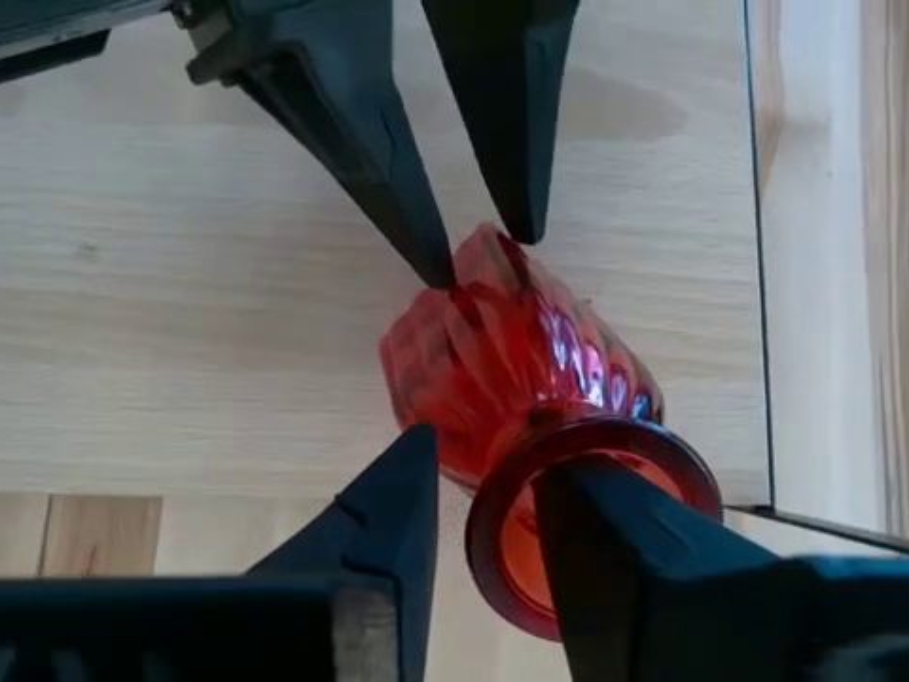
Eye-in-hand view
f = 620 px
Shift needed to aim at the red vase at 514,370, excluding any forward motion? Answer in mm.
right by 7 millimetres and up by 8 millimetres
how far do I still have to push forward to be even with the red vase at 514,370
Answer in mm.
16 millimetres
